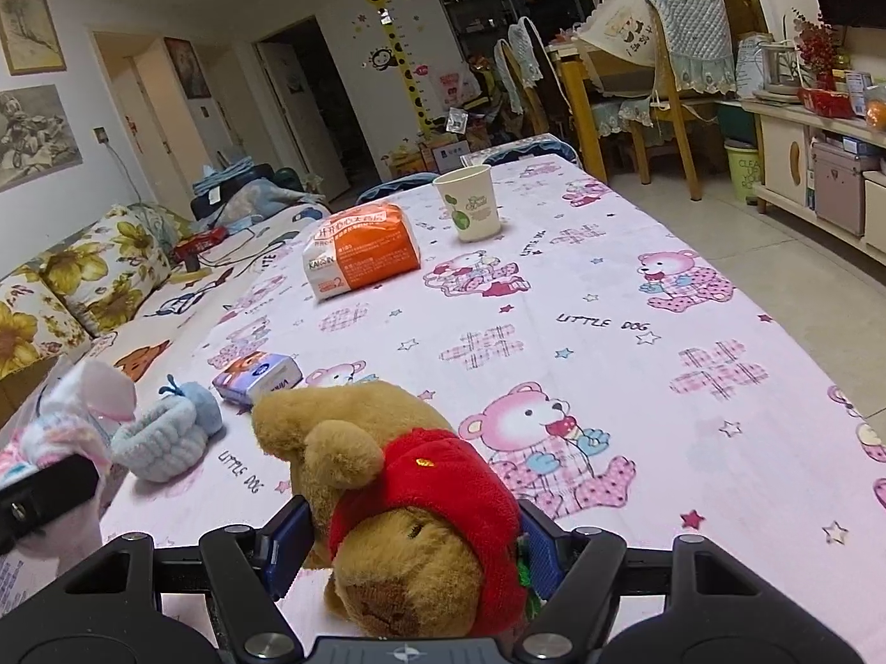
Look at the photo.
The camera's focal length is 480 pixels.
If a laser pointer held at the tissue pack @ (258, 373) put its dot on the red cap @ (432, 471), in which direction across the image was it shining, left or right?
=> right
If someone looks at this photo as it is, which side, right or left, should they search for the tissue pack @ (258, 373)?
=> left
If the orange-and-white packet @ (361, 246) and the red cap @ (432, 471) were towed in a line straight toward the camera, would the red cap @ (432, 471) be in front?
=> yes
